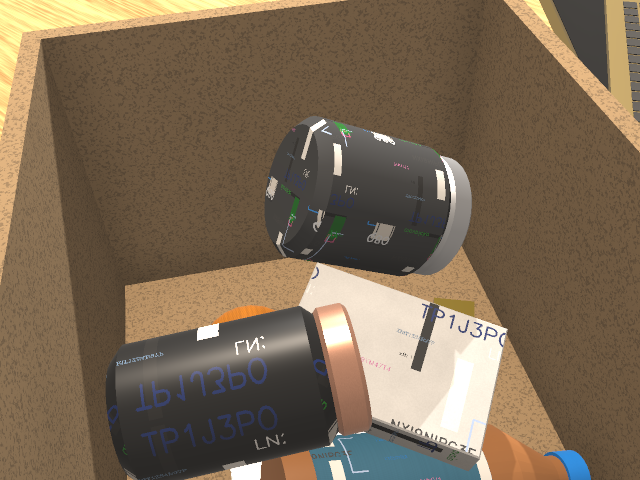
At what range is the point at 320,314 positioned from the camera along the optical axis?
30.7cm

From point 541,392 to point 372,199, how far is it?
20.6 centimetres

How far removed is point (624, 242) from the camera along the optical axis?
1.111ft

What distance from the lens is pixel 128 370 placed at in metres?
0.290

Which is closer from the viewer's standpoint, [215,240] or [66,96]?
[66,96]

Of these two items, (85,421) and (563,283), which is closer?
(85,421)

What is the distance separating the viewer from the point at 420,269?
403mm

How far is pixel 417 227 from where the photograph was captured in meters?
0.372

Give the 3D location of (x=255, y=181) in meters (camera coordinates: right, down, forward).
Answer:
(-0.048, -0.043, 0.515)

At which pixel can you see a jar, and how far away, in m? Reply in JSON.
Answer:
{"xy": [236, 393], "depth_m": 0.283}

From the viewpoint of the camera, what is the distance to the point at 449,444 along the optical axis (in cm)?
33.7

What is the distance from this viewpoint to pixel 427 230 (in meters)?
0.375

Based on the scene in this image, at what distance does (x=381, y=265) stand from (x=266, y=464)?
123 mm

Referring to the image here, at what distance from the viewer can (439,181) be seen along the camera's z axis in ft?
1.240

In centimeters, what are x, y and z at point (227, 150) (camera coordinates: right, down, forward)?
(-6.5, -6.3, 49.1)

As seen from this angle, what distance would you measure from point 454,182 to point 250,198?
18.7cm

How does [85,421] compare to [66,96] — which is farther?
[66,96]

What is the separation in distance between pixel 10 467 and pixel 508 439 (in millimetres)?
249
